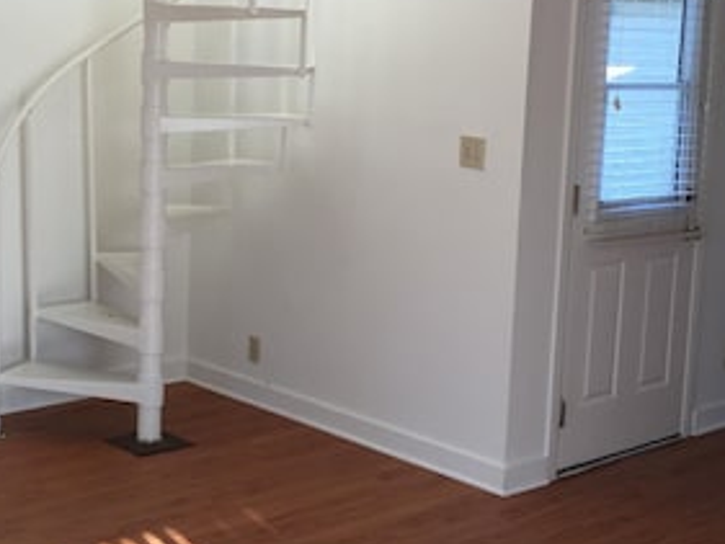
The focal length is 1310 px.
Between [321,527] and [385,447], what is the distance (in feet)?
2.58

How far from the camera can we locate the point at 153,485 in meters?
4.64

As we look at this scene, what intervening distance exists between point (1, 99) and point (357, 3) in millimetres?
1483

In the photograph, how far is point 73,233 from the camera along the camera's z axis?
5.52 meters

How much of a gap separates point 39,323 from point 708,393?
2.79 metres

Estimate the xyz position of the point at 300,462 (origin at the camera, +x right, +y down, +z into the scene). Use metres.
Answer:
(-0.23, 0.71, 4.91)

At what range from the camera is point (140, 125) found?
5.22 metres

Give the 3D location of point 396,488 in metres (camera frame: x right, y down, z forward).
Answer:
(0.12, 0.76, 4.66)

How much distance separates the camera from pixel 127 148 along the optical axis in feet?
18.5

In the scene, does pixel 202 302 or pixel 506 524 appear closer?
pixel 506 524

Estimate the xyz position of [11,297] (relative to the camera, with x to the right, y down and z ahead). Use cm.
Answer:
(-144, 10, 536)

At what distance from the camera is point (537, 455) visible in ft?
15.5

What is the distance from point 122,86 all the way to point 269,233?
90cm

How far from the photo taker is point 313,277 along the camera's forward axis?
5.27 m

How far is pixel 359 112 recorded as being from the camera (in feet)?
16.4

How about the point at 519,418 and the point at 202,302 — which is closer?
the point at 519,418

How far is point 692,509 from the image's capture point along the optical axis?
460 cm

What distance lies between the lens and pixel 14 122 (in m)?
5.09

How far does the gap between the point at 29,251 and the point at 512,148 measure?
211 centimetres

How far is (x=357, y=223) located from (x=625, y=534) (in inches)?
61.1
